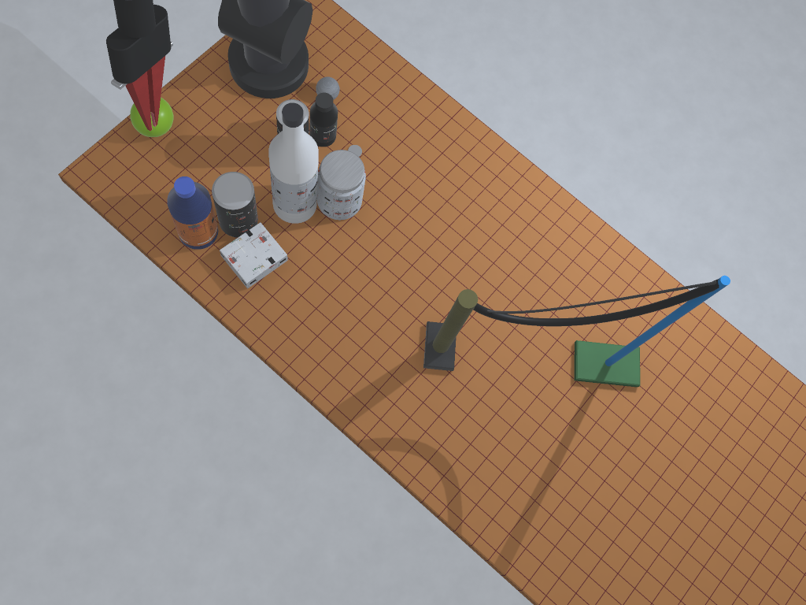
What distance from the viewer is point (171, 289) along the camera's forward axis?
2.129m

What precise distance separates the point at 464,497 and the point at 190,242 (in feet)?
2.000

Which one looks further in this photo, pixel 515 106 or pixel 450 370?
pixel 515 106

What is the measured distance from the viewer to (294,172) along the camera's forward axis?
125.9 cm

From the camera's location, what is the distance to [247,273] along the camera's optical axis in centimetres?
136.9

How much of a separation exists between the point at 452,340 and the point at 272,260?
329 millimetres

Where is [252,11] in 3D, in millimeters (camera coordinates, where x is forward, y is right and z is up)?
(1317, -239, 461)

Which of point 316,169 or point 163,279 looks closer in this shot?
point 316,169

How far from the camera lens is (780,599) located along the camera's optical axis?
1329mm

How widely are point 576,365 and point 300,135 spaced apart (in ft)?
1.951

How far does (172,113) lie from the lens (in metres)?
1.435

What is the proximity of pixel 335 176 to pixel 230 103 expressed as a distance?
0.976 ft

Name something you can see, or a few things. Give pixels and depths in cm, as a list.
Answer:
- bottle (323,120): 140.7 cm
- ball (327,87): 148.1 cm

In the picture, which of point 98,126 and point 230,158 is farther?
point 98,126

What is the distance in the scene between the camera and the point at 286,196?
52.68 inches

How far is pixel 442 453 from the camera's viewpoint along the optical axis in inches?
52.78

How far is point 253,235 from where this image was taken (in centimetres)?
139.1

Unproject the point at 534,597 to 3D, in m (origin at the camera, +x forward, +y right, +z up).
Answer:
(1.287, 0.204, -0.456)
